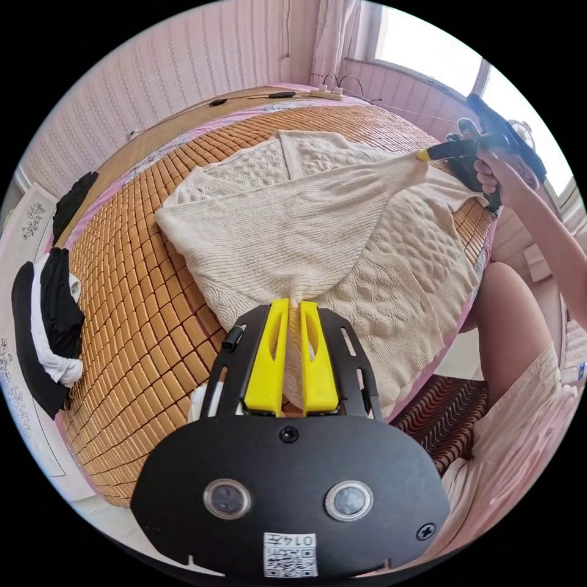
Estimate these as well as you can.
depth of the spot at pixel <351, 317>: 0.19 m
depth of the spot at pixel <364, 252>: 0.21 m
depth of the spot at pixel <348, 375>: 0.07 m
